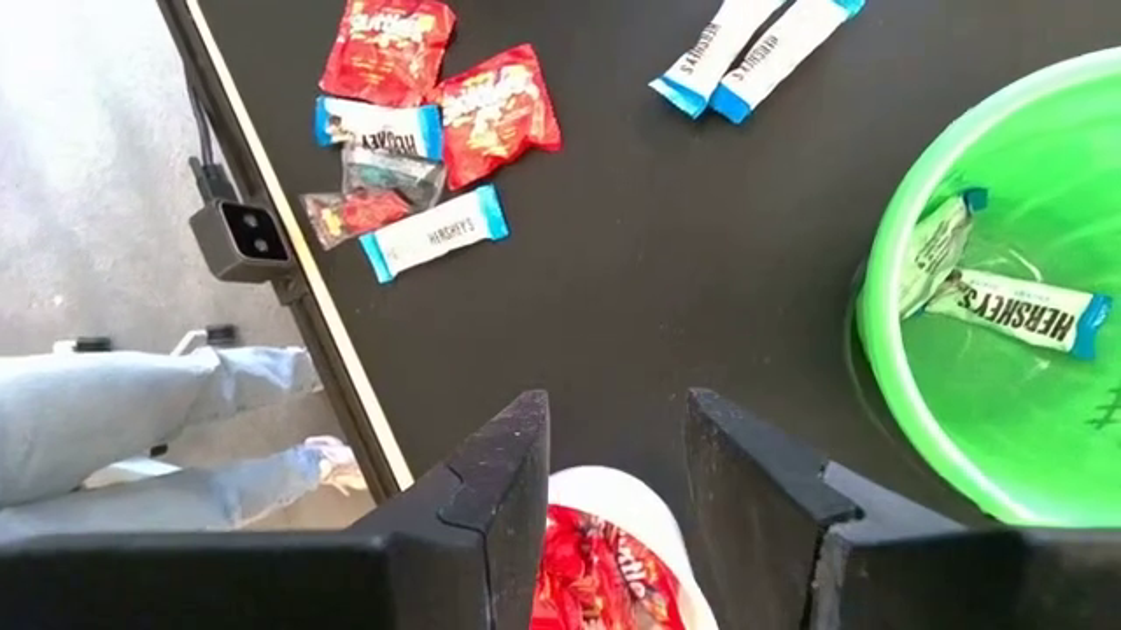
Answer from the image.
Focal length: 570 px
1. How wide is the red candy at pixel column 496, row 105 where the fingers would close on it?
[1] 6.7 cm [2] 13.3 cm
[1]
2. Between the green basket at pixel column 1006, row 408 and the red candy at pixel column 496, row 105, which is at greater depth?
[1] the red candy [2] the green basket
[1]
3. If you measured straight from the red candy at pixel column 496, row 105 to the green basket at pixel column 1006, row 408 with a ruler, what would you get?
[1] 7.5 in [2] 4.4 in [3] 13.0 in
[3]
